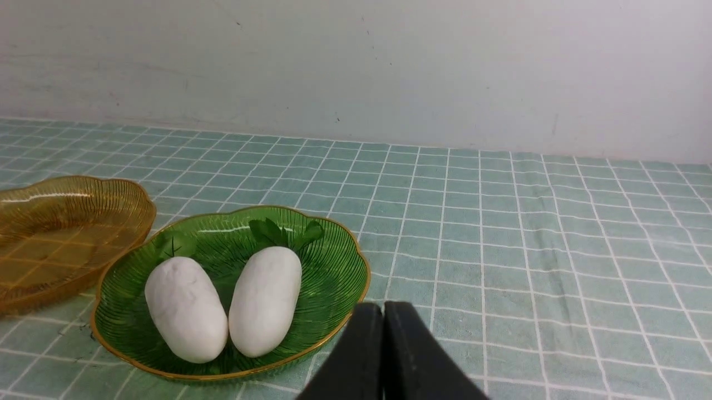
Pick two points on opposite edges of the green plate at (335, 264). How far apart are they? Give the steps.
Real size ~ 24.6 cm
Edge pixels: (92, 317), (370, 273)
Apparent size = sqrt((370 - 92)**2 + (317 - 273)**2) = 281 px
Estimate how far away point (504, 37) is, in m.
0.72
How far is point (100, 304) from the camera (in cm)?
45.2
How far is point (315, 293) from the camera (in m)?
0.51
